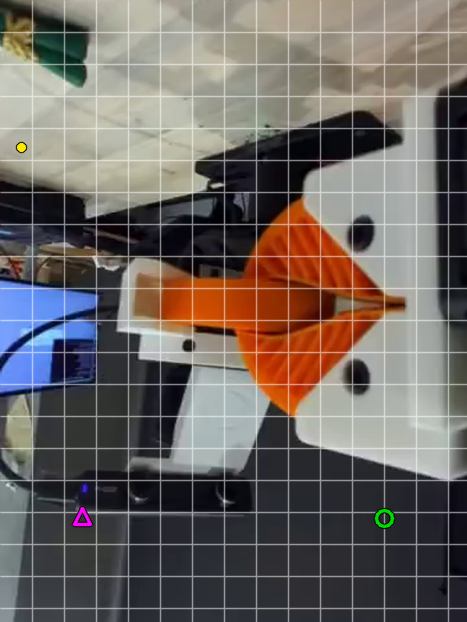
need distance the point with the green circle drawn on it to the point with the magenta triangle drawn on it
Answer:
The distance from the point with the green circle drawn on it to the point with the magenta triangle drawn on it is 7.1 feet.
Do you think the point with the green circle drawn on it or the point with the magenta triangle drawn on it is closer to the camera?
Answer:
Checking the point with the green circle drawn on it against the point with the magenta triangle drawn on it, the one with less depth is the point with the green circle drawn on it.
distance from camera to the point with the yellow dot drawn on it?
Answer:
The point with the yellow dot drawn on it is at a depth of 1.7 feet.
